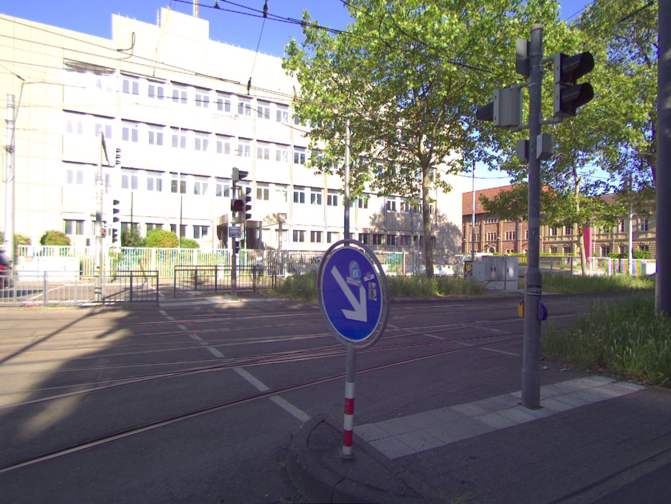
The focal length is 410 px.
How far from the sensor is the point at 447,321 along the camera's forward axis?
9.94 meters

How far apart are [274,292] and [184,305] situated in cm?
357

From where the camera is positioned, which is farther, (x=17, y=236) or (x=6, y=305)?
(x=17, y=236)

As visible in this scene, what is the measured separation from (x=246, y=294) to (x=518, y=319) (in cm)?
1097

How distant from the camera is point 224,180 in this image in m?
51.1

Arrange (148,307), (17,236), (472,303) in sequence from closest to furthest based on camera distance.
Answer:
(148,307) < (472,303) < (17,236)

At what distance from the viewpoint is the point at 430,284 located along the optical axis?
16.1 m

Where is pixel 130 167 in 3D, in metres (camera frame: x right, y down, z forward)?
(-20.74, -8.21, 41.79)

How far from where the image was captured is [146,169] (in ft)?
140

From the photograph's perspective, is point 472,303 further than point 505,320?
Yes

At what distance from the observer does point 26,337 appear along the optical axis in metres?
7.58

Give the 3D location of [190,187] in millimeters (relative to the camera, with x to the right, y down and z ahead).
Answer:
(-15682, -6678, 44738)

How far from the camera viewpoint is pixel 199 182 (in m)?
45.2

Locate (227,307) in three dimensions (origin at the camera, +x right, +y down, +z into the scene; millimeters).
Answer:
(-3078, 1525, 11740)

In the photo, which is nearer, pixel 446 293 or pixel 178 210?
pixel 446 293

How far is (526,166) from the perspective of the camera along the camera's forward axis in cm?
409

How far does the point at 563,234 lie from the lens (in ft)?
241

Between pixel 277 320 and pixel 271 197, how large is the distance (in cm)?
4051

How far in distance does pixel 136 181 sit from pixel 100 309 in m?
35.2

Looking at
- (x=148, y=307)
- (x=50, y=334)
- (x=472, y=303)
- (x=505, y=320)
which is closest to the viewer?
(x=50, y=334)

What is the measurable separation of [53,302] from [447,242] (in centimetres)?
5702

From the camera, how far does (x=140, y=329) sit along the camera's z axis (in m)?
8.37

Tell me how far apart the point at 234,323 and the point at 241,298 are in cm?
389
